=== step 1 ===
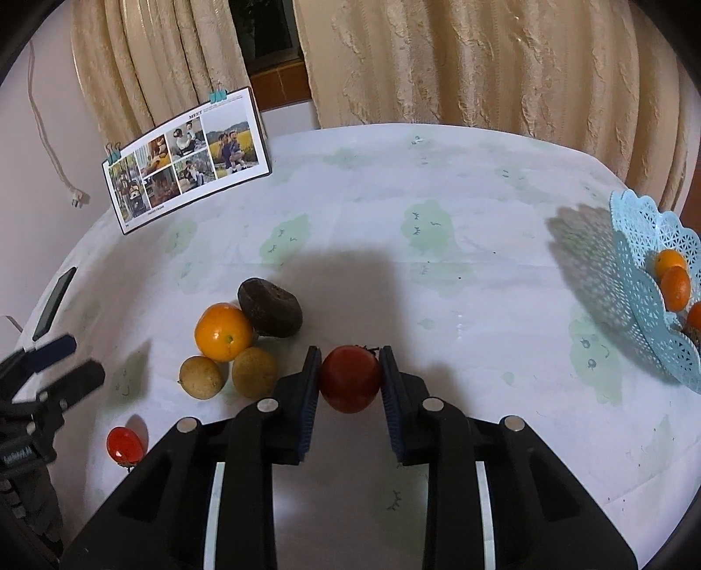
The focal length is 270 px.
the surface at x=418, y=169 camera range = 29 centimetres
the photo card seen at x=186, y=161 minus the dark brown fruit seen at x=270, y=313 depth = 18 centimetres
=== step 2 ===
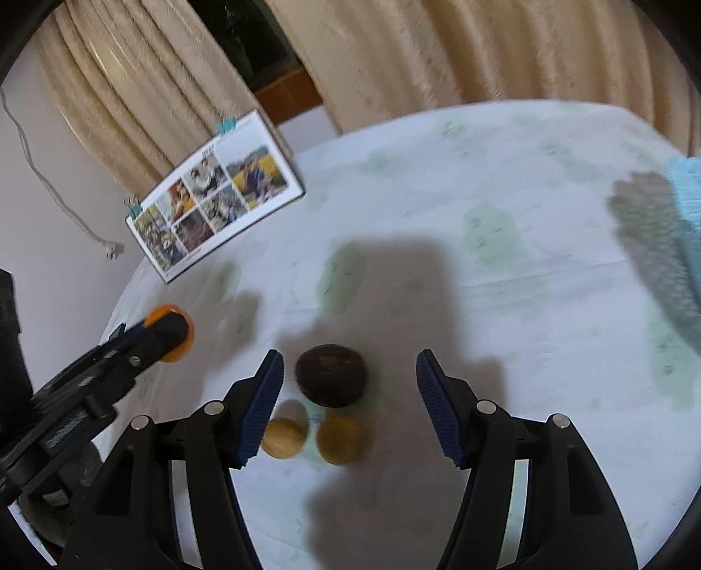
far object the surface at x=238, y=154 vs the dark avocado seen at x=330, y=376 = The surface at x=238, y=154
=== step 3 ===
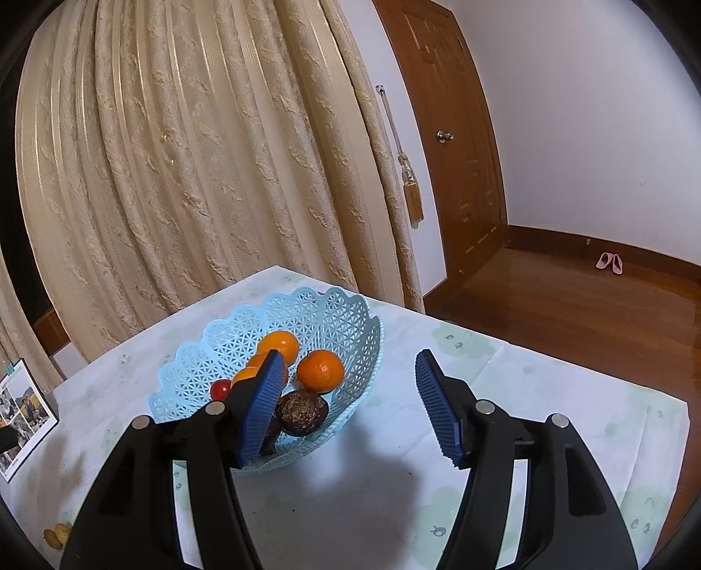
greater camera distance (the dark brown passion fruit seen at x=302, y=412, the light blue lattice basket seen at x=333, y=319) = The light blue lattice basket
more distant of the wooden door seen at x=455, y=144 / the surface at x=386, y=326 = The wooden door seen at x=455, y=144
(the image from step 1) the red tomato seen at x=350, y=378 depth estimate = 10 centimetres
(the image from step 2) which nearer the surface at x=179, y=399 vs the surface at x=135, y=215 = The surface at x=179, y=399
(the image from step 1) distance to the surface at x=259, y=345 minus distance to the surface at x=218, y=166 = -17 centimetres
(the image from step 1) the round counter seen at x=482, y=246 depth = 19 centimetres
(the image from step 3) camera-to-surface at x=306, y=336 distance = 28 centimetres
